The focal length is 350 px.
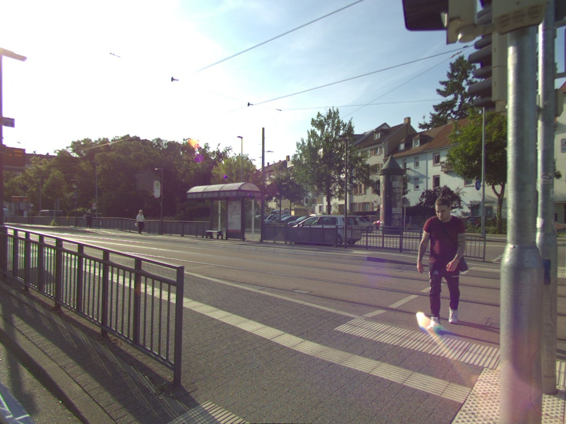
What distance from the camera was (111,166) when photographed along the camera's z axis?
44.0 m

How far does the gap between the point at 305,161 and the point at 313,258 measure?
128ft

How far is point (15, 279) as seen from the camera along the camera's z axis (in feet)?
19.4

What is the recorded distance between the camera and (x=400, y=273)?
357 inches

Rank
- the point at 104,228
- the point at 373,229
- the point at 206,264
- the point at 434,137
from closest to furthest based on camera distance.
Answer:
the point at 206,264
the point at 373,229
the point at 104,228
the point at 434,137

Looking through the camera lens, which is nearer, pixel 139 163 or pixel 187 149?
pixel 139 163

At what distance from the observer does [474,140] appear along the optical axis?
28.3m

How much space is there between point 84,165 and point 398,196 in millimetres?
54411

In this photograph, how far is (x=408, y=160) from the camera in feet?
167

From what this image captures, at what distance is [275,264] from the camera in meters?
10.7

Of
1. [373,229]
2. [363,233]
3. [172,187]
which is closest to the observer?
[373,229]

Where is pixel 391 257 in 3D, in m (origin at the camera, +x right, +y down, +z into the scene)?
(3.46, 1.43, 11.39)

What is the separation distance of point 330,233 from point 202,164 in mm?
45840

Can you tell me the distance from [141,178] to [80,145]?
16.9 metres

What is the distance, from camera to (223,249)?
50.7ft

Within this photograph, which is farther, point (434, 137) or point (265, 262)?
point (434, 137)

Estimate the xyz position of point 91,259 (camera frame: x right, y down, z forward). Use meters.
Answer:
(-4.88, 1.18, 8.89)

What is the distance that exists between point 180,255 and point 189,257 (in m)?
0.70

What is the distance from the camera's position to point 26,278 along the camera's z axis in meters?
6.49

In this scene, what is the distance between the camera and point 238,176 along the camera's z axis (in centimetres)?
3830

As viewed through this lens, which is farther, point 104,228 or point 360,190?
point 360,190

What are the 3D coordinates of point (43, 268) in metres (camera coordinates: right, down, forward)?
(-5.26, 1.20, 7.61)

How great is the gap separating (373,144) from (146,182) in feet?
116
